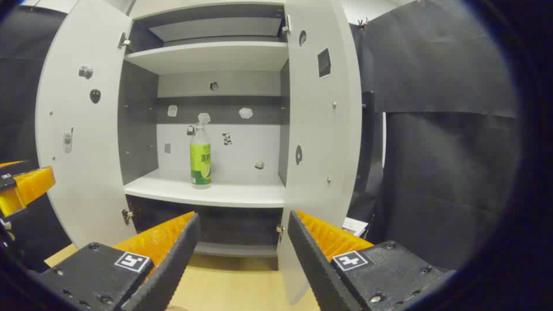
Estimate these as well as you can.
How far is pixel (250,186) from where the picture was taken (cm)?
about 56.2 cm
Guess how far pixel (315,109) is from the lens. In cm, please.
about 27.4 cm
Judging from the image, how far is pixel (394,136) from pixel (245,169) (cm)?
about 78.2 cm
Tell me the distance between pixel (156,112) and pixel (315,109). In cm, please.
about 62.9 cm
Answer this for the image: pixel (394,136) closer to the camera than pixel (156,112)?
no
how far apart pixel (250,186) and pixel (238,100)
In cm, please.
about 36.3 cm
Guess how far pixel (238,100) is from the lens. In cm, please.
about 66.2 cm
